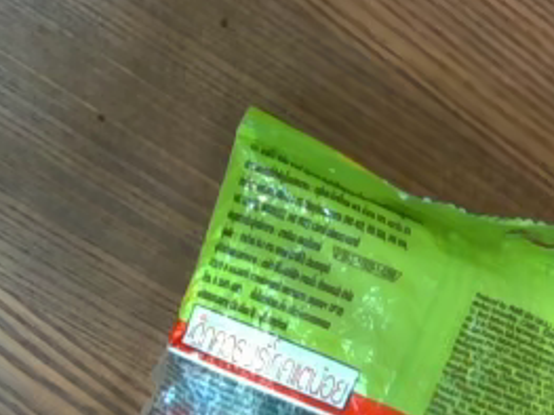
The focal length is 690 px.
- Check: pixel (348, 388) nearer than 10 cm to camera?
A) Yes B) No
- B
- What distance separates pixel (542, 329) from the camera?
A) 40.9 cm B) 19.8 cm
- B
- Could you estimate how far pixel (502, 285) is from the camera?
A) 19.6 cm B) 10.9 cm
- A
- camera to pixel (123, 199) distance pls
A) 20.7 cm B) 45.4 cm C) 99.9 cm D) 219.6 cm
- A
- Could you work out the distance between pixel (542, 329) and pixel (348, 388)?
A) 1.3 cm B) 0.6 cm C) 2.6 cm D) 5.5 cm
- D
- In this picture, how far from the camera is pixel (186, 184)?
A) 20.8 cm B) 12.7 cm
- A
- Where along the depth axis is pixel (443, 114), counting from the camera?
A) 56.6 cm B) 21.6 cm C) 34.9 cm
- B
